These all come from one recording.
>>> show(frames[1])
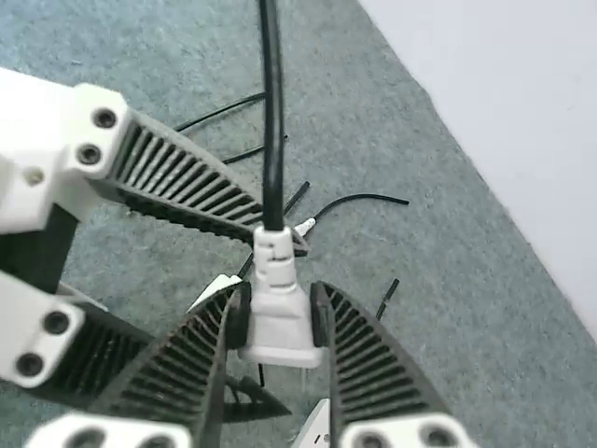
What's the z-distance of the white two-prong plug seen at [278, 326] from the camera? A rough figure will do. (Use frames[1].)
12 cm
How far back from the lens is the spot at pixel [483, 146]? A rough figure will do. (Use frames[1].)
52 cm
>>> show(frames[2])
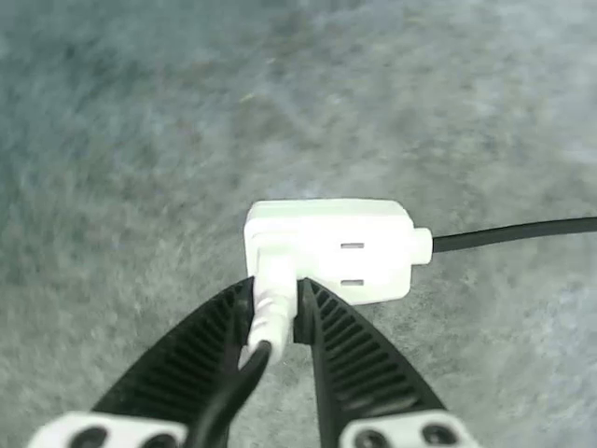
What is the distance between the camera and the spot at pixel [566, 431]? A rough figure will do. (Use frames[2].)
18 cm
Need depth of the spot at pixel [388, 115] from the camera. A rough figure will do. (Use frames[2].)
12 cm
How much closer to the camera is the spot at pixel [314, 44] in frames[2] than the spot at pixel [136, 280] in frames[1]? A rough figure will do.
22 cm
